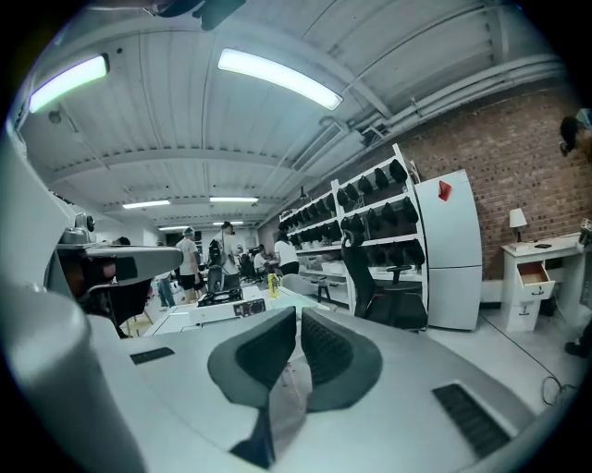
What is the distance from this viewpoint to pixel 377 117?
56.07 inches

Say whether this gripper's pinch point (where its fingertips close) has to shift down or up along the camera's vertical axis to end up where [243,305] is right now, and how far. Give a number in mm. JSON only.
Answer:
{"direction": "down", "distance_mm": 245}

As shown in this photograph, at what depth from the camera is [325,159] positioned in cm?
233.8

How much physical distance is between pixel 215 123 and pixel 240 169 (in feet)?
4.32

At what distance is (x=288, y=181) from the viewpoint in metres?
3.73

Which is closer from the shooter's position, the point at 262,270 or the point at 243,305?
the point at 243,305

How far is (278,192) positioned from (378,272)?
378.7 cm

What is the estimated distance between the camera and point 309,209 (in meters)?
2.51

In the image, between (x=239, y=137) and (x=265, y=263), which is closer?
(x=239, y=137)

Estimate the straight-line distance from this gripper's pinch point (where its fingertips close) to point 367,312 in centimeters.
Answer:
117.3

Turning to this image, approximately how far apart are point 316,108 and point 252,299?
234.7 centimetres

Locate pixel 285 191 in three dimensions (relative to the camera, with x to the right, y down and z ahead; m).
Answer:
(-0.431, -1.504, 4.430)

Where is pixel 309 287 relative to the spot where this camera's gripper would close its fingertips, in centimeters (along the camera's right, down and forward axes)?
(13.3, 52.9, 144.1)

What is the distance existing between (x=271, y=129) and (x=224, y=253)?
2.14 metres

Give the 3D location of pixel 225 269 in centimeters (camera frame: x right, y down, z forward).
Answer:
(-123.2, 53.8, 215.5)

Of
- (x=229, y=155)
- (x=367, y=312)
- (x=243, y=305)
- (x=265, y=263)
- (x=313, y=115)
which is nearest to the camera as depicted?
(x=243, y=305)

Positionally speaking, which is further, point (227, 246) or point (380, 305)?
point (227, 246)

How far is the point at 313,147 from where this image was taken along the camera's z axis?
212.5 cm

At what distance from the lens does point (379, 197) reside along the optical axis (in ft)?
6.55

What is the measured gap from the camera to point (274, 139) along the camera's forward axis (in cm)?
209.3

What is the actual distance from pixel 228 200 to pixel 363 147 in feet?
10.66

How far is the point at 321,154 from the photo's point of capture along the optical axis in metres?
2.26

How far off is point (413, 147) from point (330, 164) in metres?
1.49

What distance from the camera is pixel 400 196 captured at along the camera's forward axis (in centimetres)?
122.4

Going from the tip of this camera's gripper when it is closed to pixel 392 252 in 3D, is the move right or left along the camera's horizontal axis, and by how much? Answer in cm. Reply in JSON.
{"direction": "right", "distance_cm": 100.3}

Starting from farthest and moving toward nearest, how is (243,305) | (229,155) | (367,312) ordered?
(229,155) → (367,312) → (243,305)

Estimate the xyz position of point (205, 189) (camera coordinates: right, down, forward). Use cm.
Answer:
(-249.1, -128.1, 323.3)
